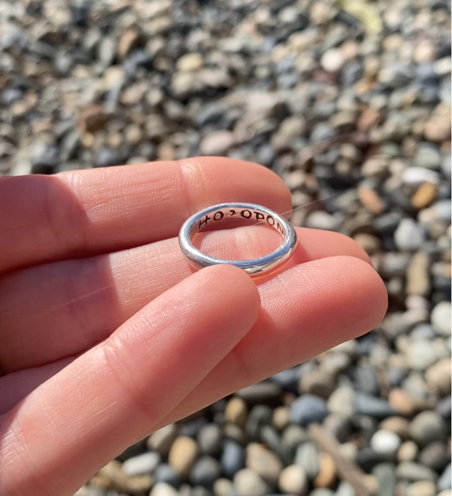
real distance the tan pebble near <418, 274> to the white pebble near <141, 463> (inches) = 5
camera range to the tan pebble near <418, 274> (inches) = 13
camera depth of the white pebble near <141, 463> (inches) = 12
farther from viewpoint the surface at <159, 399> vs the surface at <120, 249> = surface at <120, 249>
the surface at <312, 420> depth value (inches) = 12
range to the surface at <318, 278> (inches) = 10
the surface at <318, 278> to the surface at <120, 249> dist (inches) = 3
